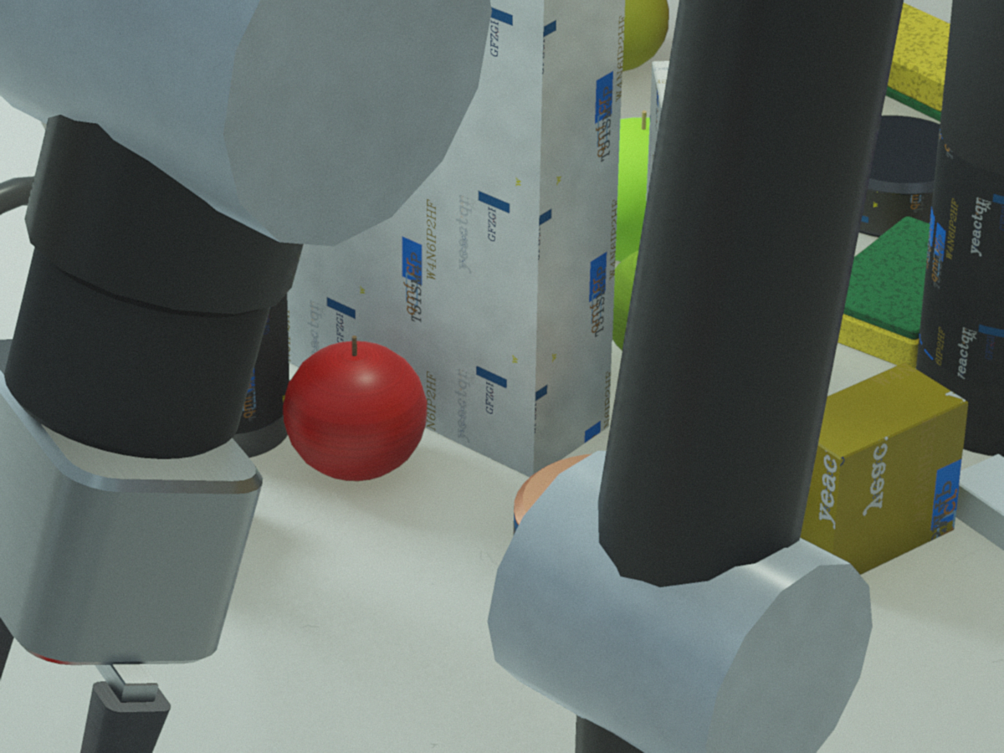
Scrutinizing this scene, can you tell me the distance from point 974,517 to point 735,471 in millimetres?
450

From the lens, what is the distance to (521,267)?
59.16 inches

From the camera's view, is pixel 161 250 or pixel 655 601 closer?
pixel 161 250

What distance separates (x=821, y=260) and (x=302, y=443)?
0.504 meters

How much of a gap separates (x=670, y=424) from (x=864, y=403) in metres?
0.402

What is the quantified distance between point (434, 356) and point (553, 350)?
67 millimetres

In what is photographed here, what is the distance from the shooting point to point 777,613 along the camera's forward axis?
1.112 metres

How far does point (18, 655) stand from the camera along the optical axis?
1441mm

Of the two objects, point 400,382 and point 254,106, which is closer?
point 254,106

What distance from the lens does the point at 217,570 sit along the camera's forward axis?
0.862 metres

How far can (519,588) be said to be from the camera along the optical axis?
115.3 centimetres

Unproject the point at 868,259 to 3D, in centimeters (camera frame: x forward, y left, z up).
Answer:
(169.0, -19.0, 6.1)

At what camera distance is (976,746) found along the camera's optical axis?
54.97 inches

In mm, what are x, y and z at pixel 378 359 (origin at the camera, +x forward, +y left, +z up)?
(1534, 58, 8)

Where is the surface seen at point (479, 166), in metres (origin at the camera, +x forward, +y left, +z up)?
(1.492, 0.010, 0.097)

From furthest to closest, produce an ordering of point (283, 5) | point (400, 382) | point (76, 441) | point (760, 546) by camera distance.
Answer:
point (400, 382) > point (760, 546) > point (76, 441) > point (283, 5)

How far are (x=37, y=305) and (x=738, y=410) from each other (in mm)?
318

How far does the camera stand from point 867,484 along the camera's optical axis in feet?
4.822

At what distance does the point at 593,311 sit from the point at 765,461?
452 mm

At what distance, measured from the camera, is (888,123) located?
179.3cm

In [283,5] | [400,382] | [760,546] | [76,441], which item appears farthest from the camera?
[400,382]

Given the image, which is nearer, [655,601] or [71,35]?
[71,35]

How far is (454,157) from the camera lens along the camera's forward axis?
1.501 m
